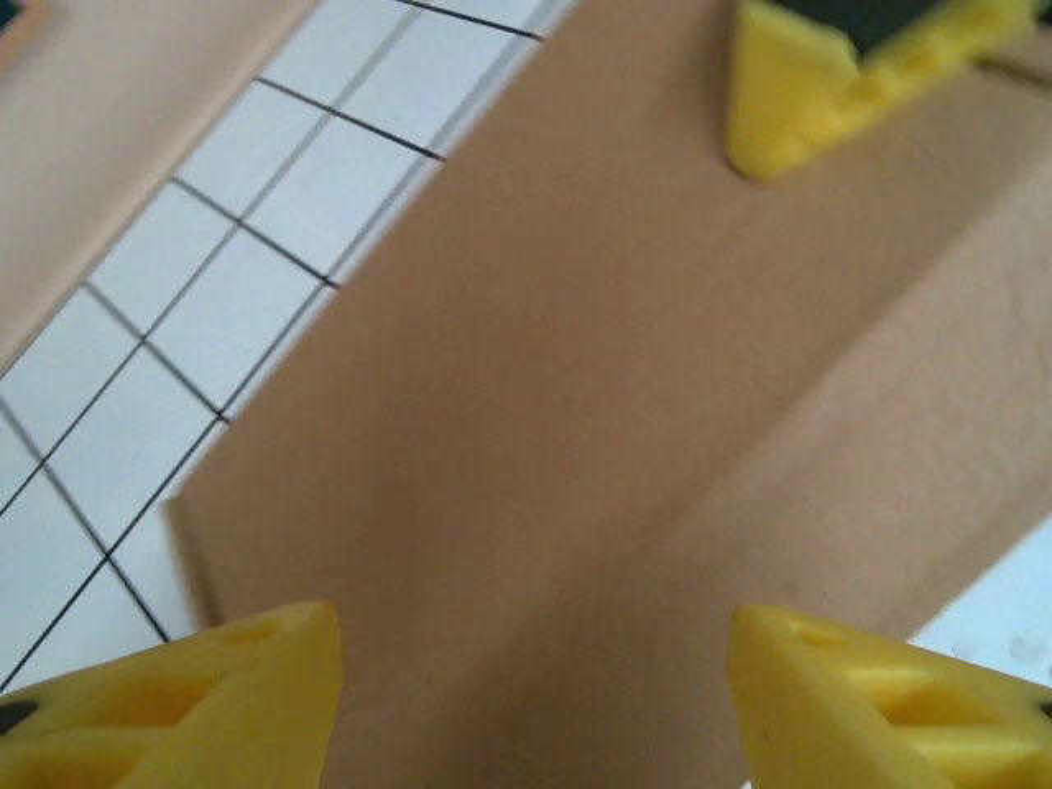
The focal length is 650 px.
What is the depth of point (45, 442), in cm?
42.1
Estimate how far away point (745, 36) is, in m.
0.156
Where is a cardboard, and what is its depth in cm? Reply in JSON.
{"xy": [630, 390], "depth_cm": 16.8}
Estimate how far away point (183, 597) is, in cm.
33.6
